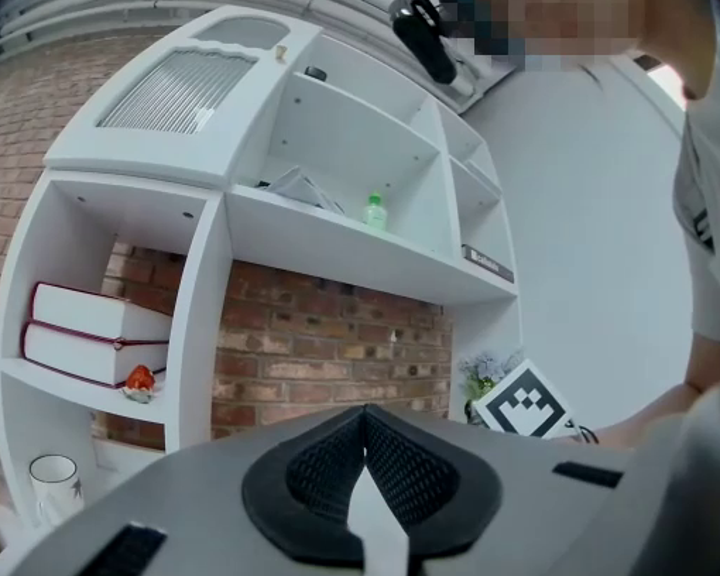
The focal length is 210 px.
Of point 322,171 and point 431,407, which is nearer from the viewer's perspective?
point 322,171

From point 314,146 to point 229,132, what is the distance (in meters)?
0.333

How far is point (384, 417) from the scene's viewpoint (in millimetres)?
89

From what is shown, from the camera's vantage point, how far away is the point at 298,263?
438mm

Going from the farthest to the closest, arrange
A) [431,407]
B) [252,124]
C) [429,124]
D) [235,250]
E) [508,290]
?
[431,407] > [429,124] > [508,290] > [235,250] > [252,124]

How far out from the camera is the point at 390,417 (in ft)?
0.290

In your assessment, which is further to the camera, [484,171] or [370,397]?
[484,171]

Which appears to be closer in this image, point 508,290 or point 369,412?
point 369,412

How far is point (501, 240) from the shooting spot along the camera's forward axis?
0.582 meters

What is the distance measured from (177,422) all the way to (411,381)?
646 mm

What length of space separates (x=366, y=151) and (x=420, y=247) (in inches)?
13.35

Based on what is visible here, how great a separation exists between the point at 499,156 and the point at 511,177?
191 mm

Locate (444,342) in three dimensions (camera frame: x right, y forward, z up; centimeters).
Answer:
(32.3, 76.4, -20.6)

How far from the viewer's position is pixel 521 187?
2.787 ft

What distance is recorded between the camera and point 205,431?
258mm

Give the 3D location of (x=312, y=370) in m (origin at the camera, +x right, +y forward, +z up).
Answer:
(-0.124, 0.519, -0.214)

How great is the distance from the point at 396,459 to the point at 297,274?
0.527 meters

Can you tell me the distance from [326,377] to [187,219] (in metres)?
0.468

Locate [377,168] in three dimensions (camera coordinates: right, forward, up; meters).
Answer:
(0.049, 0.562, 0.338)

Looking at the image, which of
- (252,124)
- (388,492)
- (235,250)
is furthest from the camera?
(235,250)

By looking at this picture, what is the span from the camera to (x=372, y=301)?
647 mm

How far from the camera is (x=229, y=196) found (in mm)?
231

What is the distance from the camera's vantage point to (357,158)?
0.533 metres
